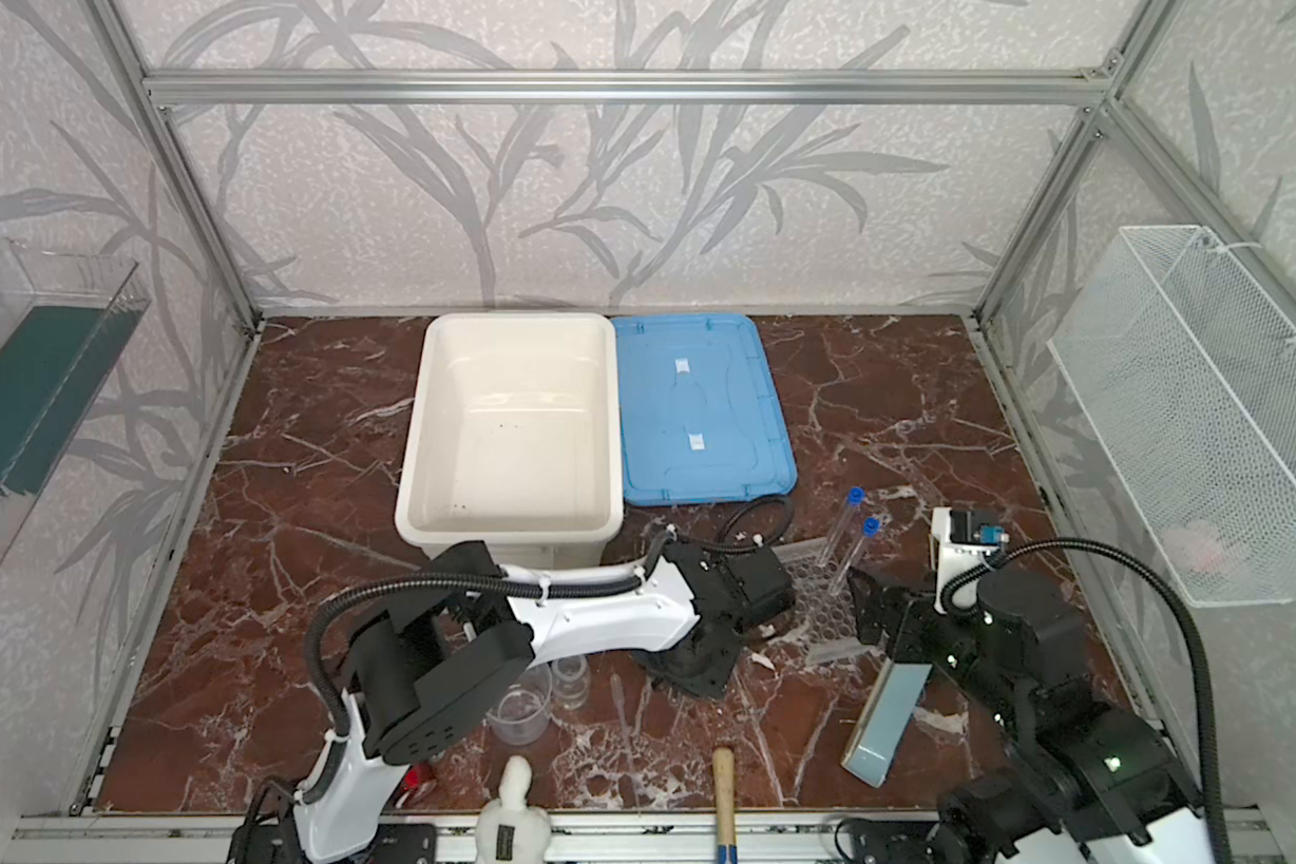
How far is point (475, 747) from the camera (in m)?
0.829
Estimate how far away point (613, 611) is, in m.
0.560
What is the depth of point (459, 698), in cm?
47.4
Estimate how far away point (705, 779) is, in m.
0.806
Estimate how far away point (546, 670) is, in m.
0.786
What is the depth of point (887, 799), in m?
0.796
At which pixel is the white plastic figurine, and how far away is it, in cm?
(512, 836), 73.7 cm
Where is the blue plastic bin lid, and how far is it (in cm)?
(720, 435), 108.0 cm
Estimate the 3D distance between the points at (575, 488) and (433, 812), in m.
0.407
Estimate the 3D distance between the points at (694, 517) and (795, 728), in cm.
27.3
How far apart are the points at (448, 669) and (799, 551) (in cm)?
56.9
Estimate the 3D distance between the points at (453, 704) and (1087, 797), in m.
0.424
